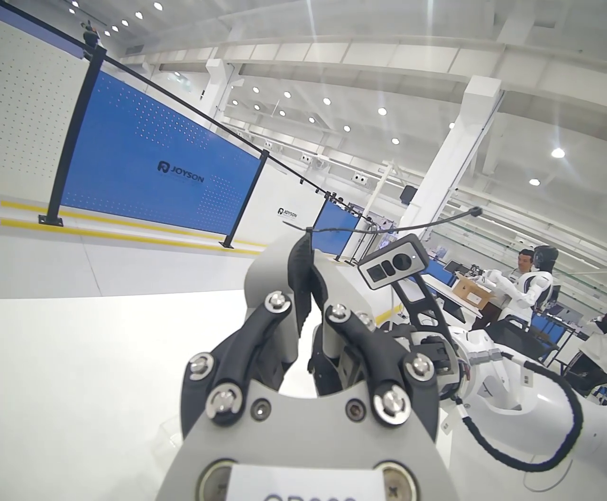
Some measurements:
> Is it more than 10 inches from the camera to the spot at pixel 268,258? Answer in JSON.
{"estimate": false}
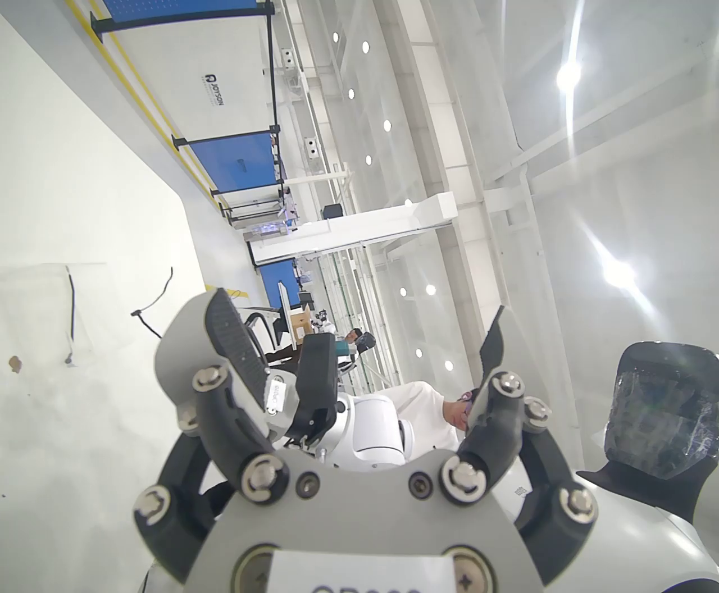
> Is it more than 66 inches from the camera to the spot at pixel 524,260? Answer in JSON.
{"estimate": true}
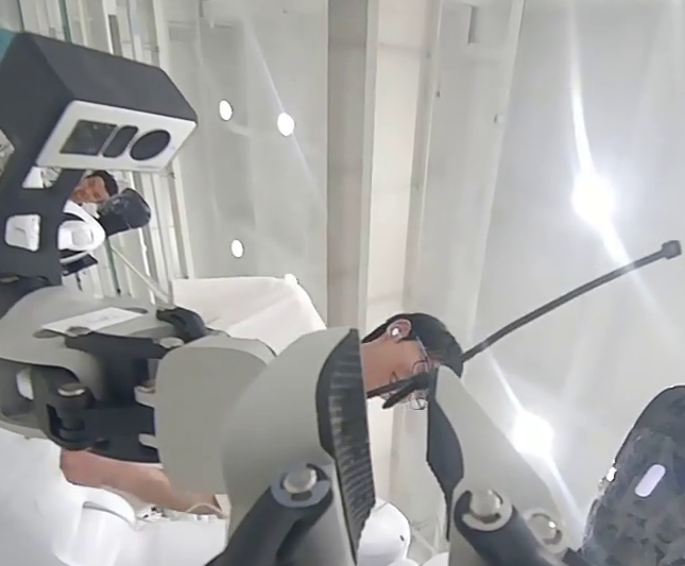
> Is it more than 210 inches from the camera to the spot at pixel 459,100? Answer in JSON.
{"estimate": false}
